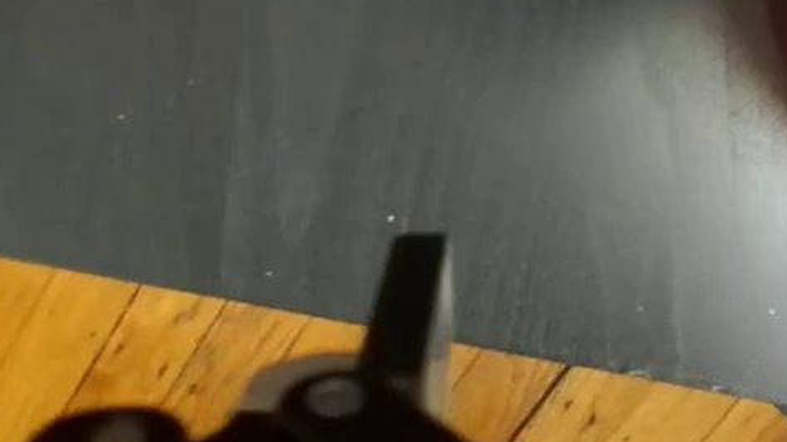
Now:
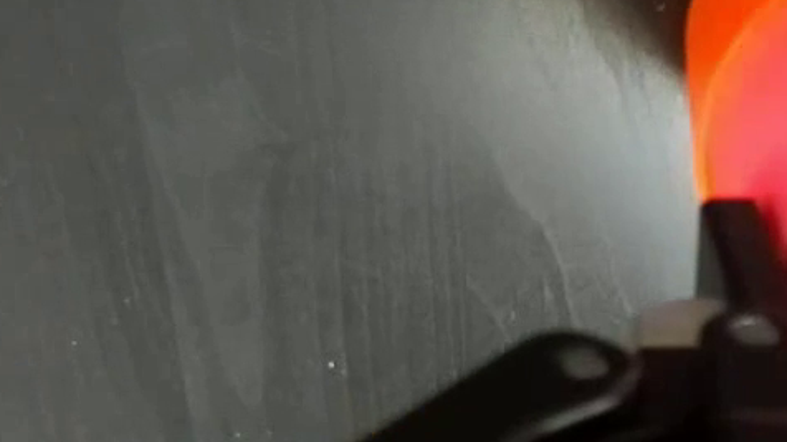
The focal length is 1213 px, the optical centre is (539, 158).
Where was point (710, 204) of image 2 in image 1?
moved
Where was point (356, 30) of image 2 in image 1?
out of view
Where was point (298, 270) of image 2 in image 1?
[383, 99]
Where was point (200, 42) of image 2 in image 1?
out of view
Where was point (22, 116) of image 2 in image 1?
out of view
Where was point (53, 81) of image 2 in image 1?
out of view
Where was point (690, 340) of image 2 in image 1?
on the gripper
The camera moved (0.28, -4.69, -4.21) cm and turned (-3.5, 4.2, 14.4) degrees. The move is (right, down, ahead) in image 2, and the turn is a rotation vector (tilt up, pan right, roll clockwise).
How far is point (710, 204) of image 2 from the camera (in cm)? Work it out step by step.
In image 1: it moved, so can't triangulate
Estimated depth ≈ 16.6 cm
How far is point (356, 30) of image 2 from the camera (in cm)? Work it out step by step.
In image 1: out of view, so can't triangulate
Estimated depth ≈ 28.7 cm
